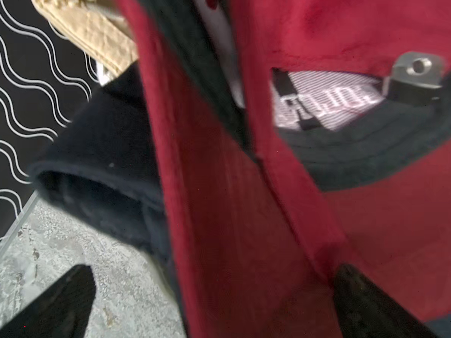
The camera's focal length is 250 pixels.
Q1. Where do I need to move, side to side and up and down, to be pointing at the small silver metal buckle at column 417, row 76? In inches, please.
A1. right by 3.8 in; up by 2.3 in

Q2. how much further does the gripper need to advance to be level with the small silver metal buckle at column 417, row 76
In inches, please.
A2. 2.2 in

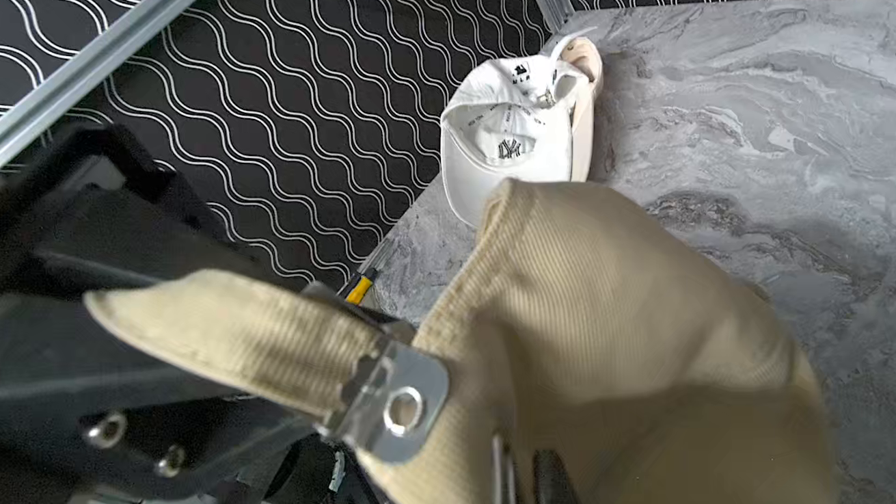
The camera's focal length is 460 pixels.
Q3. Where do I need to move, side to side and up and down, to be pointing at the buckle at column 400, row 405? In inches, please.
A3. left by 0.8 in; up by 0.9 in

